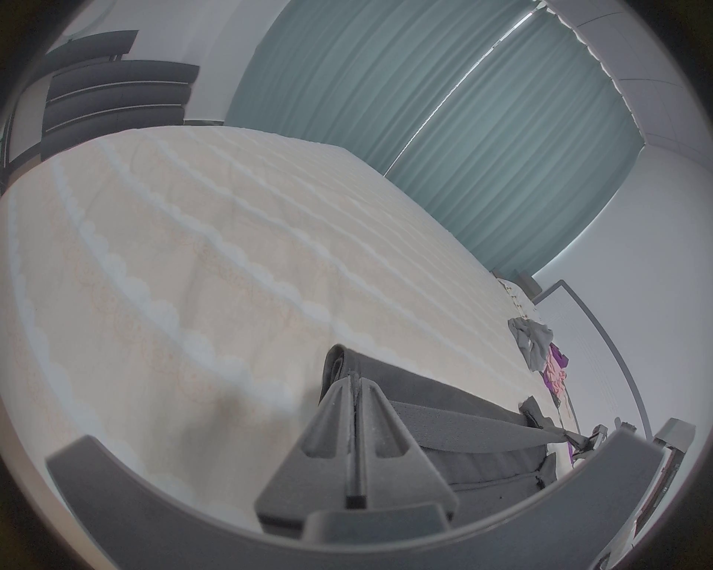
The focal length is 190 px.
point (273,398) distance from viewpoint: 0.10 meters
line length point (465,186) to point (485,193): 0.18 meters
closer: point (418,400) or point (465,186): point (418,400)
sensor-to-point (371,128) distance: 1.24 meters
